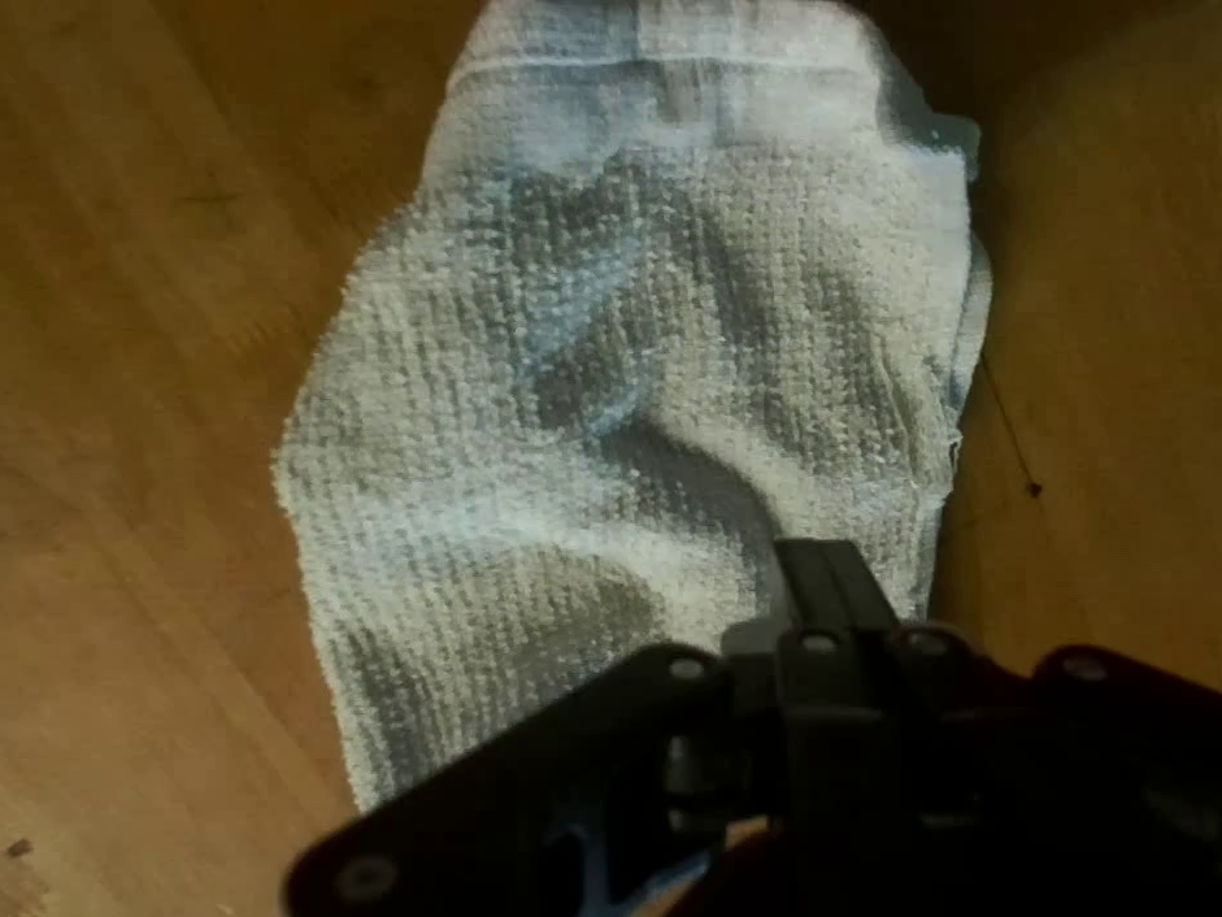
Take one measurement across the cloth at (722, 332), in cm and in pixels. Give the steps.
Physical size ≈ 18.1 cm
Edge pixels: (284, 441), (986, 268)
Apparent size = sqrt((986 - 284)^2 + (441 - 268)^2) = 723 px
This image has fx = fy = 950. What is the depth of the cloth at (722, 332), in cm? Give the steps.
Depth = focal length * physical size / apparent size = 950 * 18.1 / 723 = 23.8 cm
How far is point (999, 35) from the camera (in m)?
0.26
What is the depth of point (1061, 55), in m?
0.27
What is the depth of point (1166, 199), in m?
0.28
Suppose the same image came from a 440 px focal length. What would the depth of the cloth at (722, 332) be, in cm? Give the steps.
Depth = focal length * physical size / apparent size = 440 * 18.1 / 723 = 11.0 cm
